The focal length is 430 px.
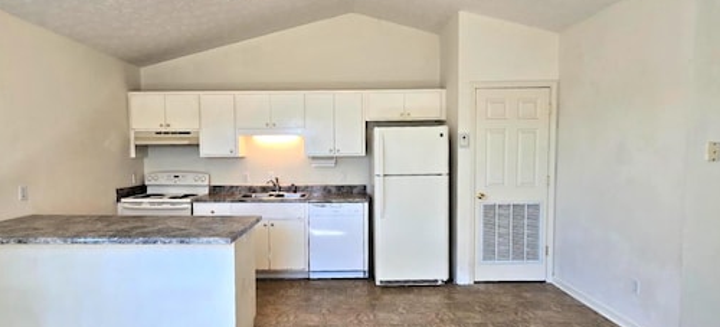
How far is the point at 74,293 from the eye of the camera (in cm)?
254

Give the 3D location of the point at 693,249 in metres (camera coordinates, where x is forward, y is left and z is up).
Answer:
(2.75, -2.05, -0.54)

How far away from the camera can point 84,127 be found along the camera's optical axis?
3.76 meters

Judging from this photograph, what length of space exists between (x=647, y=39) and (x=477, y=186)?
181 centimetres

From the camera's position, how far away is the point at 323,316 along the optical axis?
344 centimetres

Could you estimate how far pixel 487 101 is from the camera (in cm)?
423

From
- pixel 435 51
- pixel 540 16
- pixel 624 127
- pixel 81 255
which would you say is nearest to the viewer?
pixel 81 255

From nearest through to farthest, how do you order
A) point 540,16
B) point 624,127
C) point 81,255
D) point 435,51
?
point 81,255, point 624,127, point 540,16, point 435,51

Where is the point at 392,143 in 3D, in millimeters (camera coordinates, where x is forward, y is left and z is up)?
(4180, -306, 190)

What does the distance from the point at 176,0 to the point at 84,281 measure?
84.6 inches

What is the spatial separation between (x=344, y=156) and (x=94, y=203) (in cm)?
248

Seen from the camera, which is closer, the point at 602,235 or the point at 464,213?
the point at 602,235

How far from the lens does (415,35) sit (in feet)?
16.5

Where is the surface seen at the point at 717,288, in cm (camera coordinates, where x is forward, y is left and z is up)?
(278, -223, -78)

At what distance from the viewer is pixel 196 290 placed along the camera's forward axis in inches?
101

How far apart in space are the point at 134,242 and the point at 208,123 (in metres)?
2.34

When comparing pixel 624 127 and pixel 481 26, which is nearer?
pixel 624 127

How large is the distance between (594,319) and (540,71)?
7.36ft

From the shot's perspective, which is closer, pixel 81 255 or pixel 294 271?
pixel 81 255

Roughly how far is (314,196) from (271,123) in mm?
917

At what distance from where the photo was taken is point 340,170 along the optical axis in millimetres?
5006

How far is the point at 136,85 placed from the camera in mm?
4775

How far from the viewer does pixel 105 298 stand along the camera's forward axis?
255 cm
